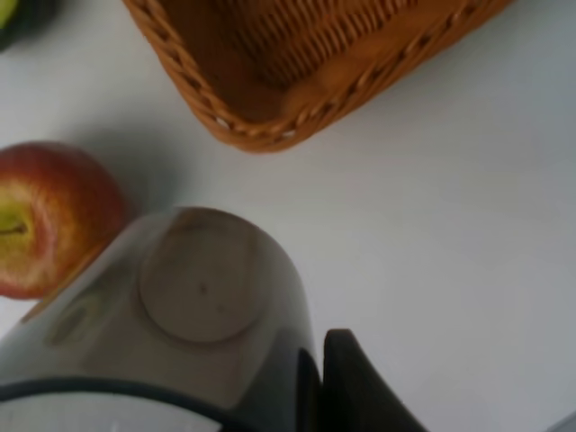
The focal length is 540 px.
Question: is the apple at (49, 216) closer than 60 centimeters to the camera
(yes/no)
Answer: yes

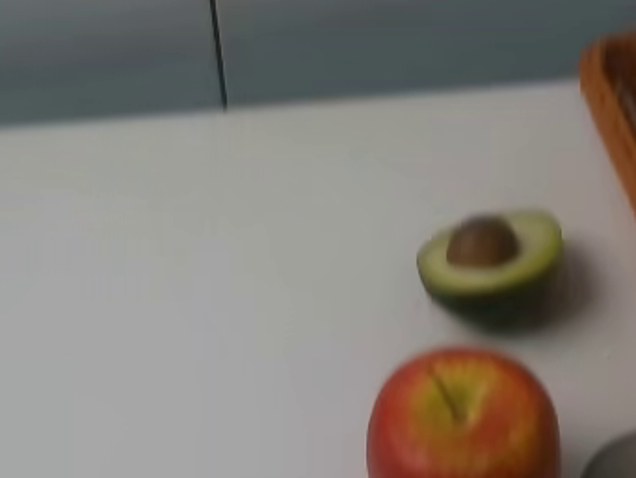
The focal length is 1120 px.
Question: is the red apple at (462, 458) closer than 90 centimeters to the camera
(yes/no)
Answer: yes

